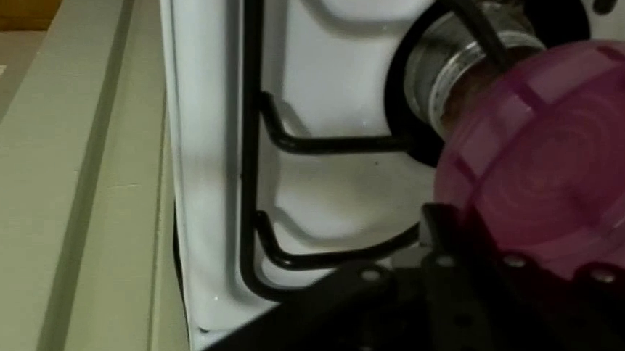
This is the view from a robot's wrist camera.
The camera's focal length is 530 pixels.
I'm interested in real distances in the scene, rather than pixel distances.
Find the distance between the spot at (454, 213) and the spot at (191, 166). Round it. Reply in plain English.
Measured in 3D, the distance from the spot at (454, 213) to the spot at (191, 166) is 11 cm.
If I'm looking through this camera, how far away is the spot at (191, 166)? Round it. Reply in plain English.
Looking through the camera, the spot at (191, 166) is about 22 cm away.
Check if the spot at (90, 155) is closer to camera than the spot at (361, 134). Answer yes or no.
No.
What's the camera's distance to the spot at (454, 213)? Round it. Reply in plain English.
In camera coordinates, the spot at (454, 213) has a depth of 16 cm.
Give the depth of the spot at (258, 273) relative to the camera. Round it. Reply in plain English.
From the lens, the spot at (258, 273) is about 26 cm away.
distance camera the spot at (45, 146)
Round it. Reply in plain English.
The depth at the spot at (45, 146) is 54 cm.
